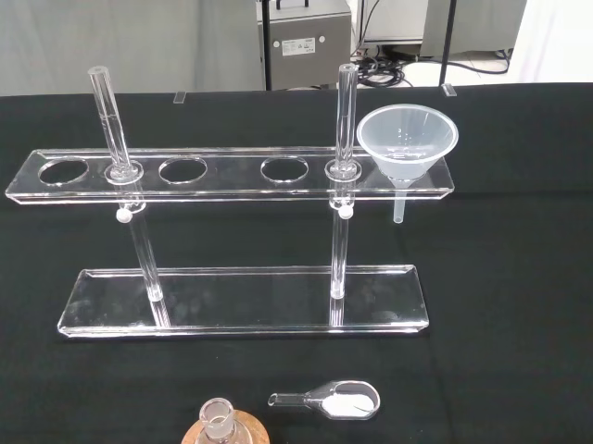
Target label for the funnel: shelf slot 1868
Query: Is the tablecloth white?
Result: No, it's black
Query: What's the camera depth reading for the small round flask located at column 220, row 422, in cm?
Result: 45.9 centimeters from the camera.
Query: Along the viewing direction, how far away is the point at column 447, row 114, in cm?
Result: Looks like 98.5 centimeters.
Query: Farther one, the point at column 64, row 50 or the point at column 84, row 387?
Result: The point at column 64, row 50 is farther.
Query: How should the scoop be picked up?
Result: Gently by its handle, kept level
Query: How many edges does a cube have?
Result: A cube has 12 edges.
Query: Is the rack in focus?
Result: Yes, reasonably sharp
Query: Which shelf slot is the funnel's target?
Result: The funnel's target is shelf slot 1868.
